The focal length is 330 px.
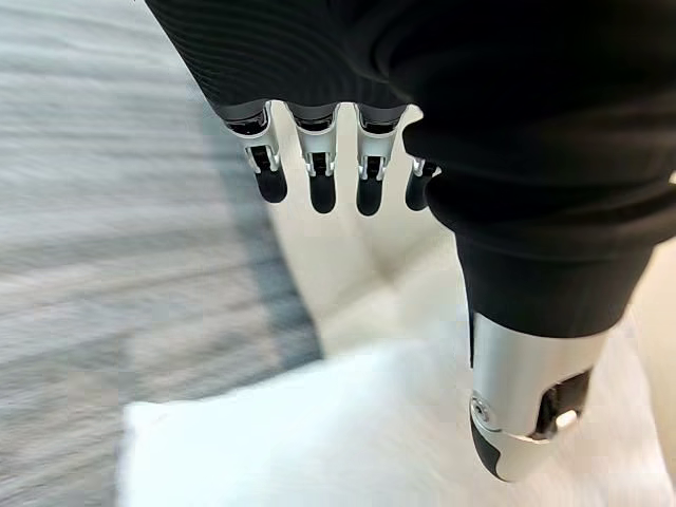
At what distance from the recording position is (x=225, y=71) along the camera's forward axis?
3.09 inches

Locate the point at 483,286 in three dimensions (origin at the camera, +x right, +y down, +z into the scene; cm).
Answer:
(2.6, 0.3, 6.1)

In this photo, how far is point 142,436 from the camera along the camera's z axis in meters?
0.304

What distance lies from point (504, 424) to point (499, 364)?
0.017 metres

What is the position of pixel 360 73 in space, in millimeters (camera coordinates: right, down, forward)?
(4, -41, 68)

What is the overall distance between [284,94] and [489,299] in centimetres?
7.1

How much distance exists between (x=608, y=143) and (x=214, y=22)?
0.070 m

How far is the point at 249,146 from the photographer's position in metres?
0.146

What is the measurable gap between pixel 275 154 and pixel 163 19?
0.317ft

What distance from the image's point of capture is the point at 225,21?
0.062m

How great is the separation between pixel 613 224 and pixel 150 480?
1.202 ft

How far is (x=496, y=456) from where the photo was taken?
0.080 metres

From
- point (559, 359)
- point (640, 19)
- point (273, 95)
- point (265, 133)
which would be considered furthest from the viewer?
point (265, 133)

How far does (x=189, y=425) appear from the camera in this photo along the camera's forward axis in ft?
0.980

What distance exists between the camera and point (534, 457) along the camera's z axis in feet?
0.250

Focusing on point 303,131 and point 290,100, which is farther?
point 303,131

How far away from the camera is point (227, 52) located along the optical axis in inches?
2.79

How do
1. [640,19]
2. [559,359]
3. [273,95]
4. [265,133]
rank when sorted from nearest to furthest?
[640,19]
[559,359]
[273,95]
[265,133]

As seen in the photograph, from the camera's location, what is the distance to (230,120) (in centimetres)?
11.9

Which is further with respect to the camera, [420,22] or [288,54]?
[288,54]

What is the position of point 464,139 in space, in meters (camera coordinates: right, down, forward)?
(0.018, -0.020, 0.050)

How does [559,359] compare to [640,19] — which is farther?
[559,359]

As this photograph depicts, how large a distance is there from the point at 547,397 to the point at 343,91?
0.082m
